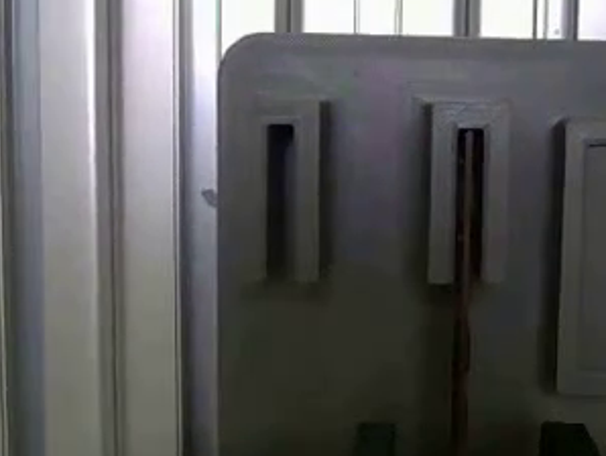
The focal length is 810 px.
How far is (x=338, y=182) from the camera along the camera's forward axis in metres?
0.172

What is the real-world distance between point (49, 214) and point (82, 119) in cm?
2.3

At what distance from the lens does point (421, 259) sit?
172mm

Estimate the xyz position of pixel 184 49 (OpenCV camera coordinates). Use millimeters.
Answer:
(-26, -40, 182)

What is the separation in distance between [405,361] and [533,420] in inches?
1.25

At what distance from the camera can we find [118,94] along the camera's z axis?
0.184 metres

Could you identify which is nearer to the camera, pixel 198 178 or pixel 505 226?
pixel 505 226

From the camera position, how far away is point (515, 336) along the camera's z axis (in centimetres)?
17.2

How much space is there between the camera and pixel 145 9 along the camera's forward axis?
0.181m

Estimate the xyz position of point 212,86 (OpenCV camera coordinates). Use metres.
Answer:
(-0.020, -0.032, 0.182)

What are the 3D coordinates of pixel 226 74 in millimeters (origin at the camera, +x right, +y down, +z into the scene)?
(-16, -32, 171)

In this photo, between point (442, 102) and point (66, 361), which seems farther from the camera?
point (66, 361)

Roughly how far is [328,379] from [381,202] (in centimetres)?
4.1

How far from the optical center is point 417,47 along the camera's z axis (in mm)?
167

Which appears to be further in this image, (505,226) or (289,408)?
(289,408)

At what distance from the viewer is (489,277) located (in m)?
0.155

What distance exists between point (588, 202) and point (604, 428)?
0.172ft

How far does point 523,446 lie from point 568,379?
0.069 ft

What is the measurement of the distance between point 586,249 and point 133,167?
0.331 ft

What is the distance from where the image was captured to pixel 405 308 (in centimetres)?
17.4

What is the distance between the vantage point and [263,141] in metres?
0.156
